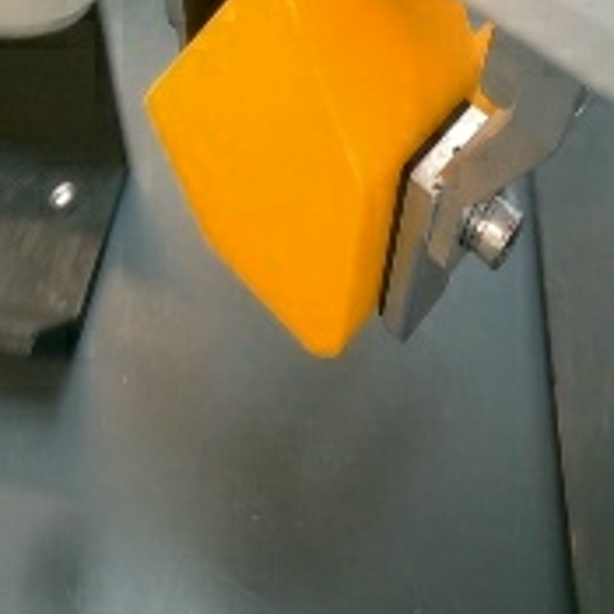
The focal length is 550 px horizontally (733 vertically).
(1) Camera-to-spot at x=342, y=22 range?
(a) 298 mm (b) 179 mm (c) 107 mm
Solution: (c)
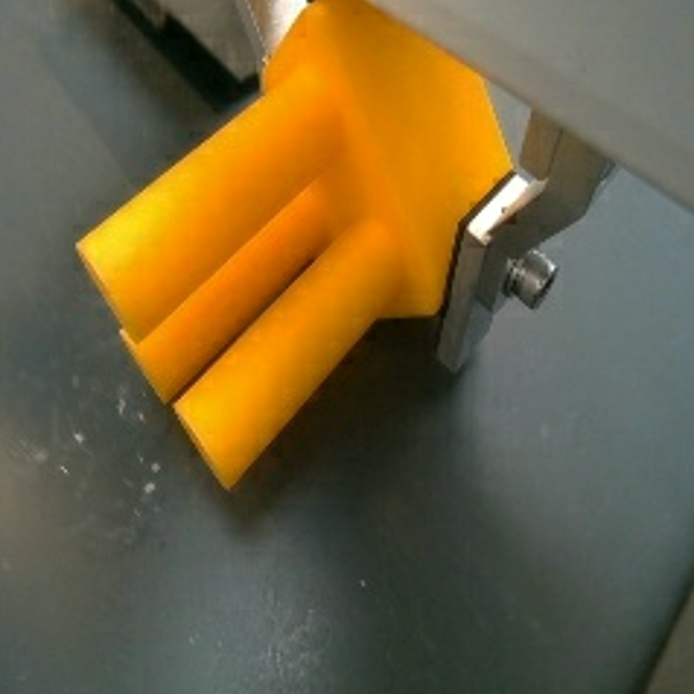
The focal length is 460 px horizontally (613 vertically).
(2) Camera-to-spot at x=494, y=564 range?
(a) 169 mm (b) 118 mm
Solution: (b)
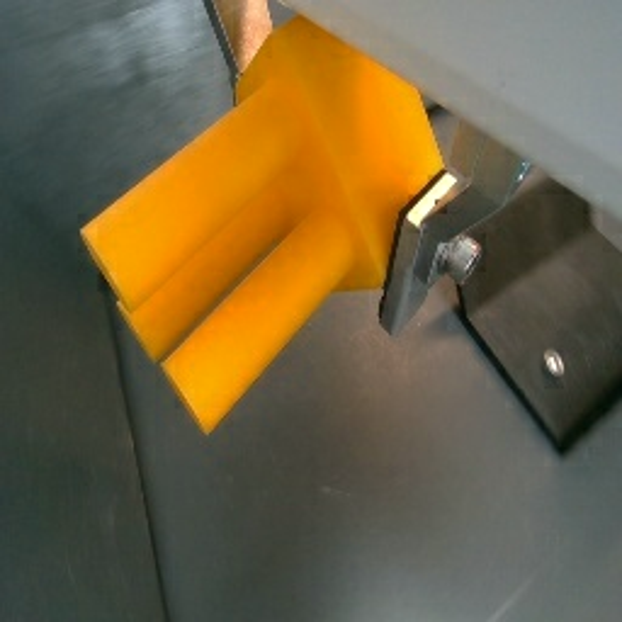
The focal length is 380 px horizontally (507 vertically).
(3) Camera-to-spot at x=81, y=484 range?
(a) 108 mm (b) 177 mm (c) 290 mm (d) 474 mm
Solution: (b)
